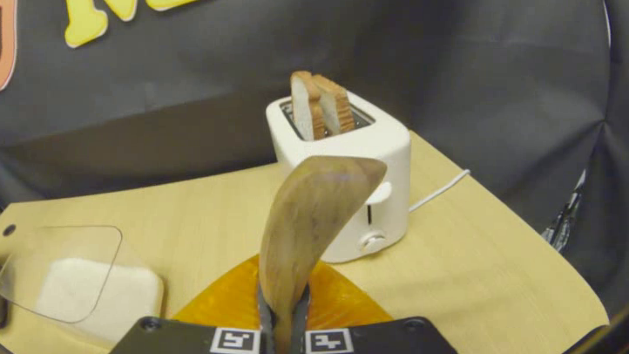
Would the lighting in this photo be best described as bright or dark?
Bright

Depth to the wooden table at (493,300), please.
roughly 9.0in

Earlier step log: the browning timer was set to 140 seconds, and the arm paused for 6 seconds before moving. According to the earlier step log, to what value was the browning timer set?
The browning timer was set to 140 seconds.

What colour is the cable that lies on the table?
The cable is white.

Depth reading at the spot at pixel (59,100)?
roughly 15.2in

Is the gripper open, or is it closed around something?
Closed around an object

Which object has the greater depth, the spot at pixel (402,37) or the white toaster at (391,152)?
the spot at pixel (402,37)

